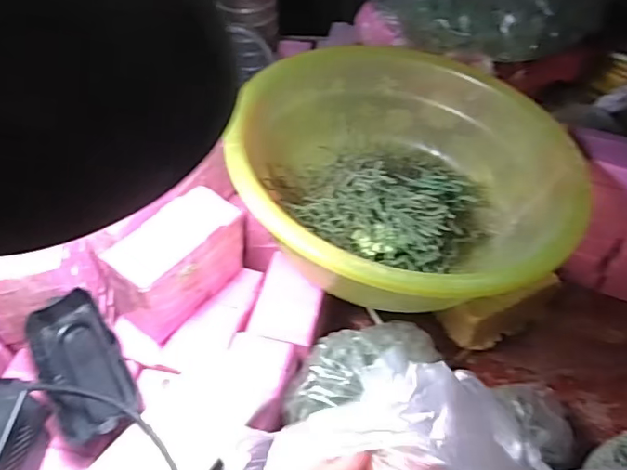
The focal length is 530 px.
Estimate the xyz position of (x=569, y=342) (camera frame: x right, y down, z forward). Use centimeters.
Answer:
(21.2, 9.0, 46.4)

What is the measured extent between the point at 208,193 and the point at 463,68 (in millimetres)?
313

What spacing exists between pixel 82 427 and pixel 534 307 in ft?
1.204

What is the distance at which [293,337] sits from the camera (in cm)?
39.0

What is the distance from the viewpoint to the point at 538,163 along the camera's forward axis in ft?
1.457

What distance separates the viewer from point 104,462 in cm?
29.9

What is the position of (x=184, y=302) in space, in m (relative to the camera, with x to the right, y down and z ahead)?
(-0.094, 0.049, 0.380)

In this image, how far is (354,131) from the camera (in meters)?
0.526

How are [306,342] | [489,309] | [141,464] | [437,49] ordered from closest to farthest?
[141,464] → [306,342] → [489,309] → [437,49]

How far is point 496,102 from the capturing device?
18.81 inches

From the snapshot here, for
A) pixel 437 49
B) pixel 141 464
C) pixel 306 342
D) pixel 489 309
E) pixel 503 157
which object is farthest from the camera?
pixel 437 49

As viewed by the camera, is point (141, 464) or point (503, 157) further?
point (503, 157)

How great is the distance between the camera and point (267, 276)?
0.431 meters

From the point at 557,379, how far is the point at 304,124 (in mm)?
302

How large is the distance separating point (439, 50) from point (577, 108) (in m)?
0.144

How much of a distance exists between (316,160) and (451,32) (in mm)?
177

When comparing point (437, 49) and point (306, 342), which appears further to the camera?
point (437, 49)

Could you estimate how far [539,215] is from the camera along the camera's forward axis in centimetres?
42.8

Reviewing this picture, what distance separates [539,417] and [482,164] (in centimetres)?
23.3

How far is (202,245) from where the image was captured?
364 millimetres

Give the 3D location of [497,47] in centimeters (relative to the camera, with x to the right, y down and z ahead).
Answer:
(17.4, -17.9, 52.3)

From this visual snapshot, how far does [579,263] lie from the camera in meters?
0.509
